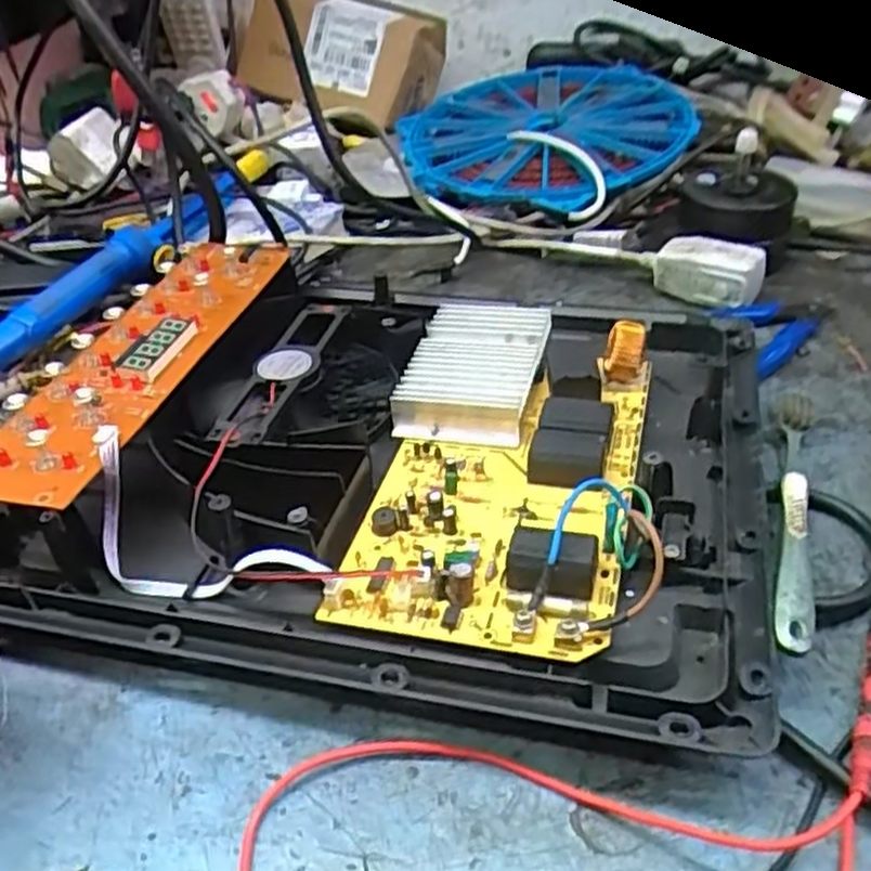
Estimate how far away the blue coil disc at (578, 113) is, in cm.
68.2
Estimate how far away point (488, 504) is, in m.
0.397
